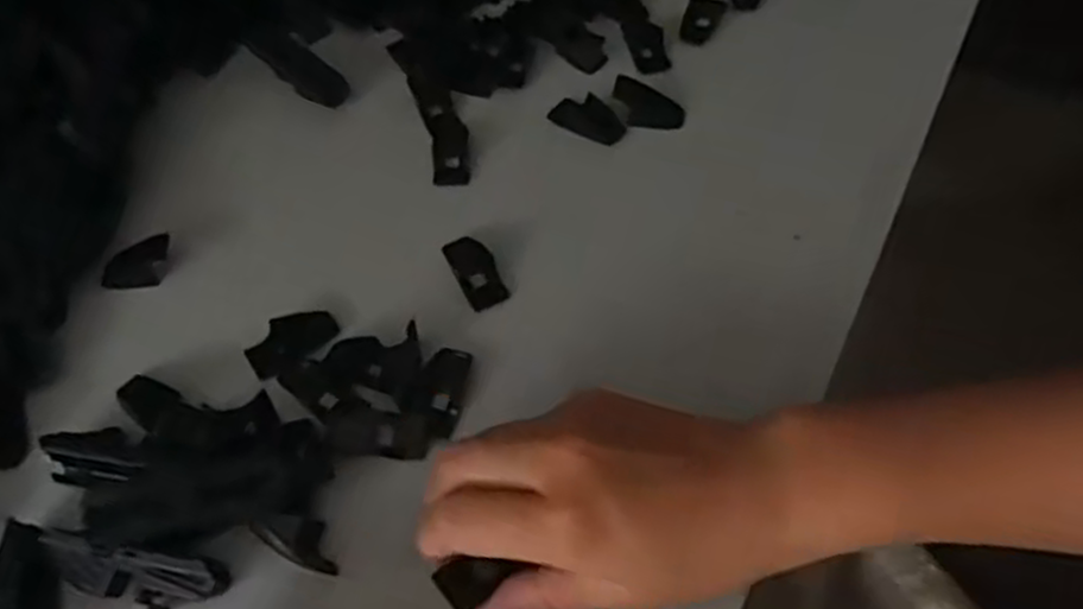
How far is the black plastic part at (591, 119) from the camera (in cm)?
48.0
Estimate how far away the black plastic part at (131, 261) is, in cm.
43.7
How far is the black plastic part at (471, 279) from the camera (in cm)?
42.7
